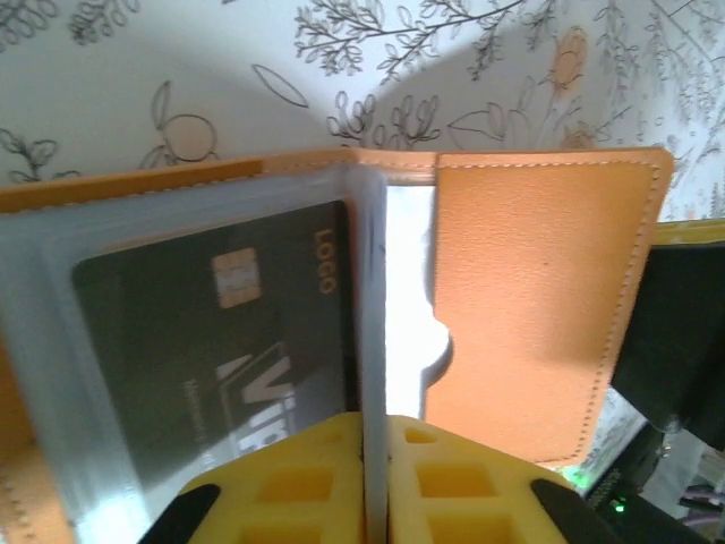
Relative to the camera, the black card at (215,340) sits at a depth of 0.084 metres.
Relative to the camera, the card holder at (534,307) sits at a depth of 0.116 metres.
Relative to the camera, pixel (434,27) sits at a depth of 0.110 metres.
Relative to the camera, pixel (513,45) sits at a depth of 0.129 metres.
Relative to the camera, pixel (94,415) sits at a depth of 0.077 metres.
